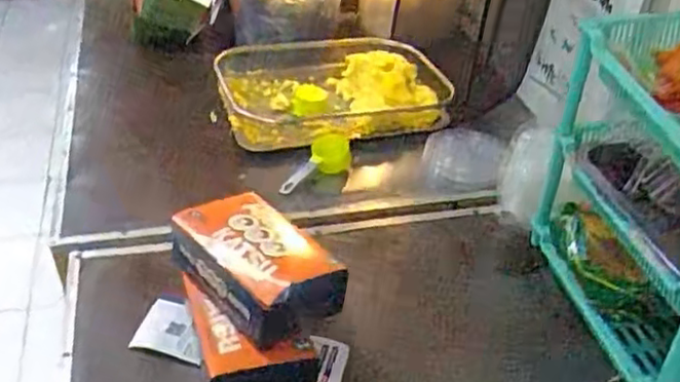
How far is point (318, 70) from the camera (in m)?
1.157
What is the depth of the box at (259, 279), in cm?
75.6
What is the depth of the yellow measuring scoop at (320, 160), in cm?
106.3
